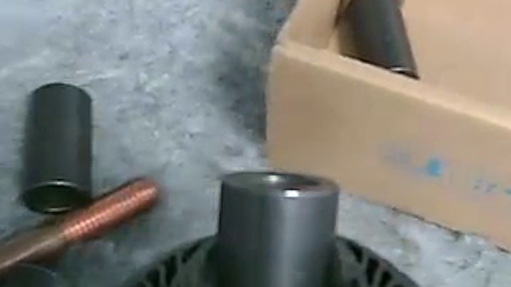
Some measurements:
Can you estimate how long the loose sleeve at (56, 150) is? Use cm. Leave out the unit.
3.7
The upright dark sleeve at (272, 279) or the bolt at (5, 259): which one is farther away from the camera?
bolt
Determine whether the loose sleeve at (56, 150) is wider than 0.71 cm. Return a boolean.
true
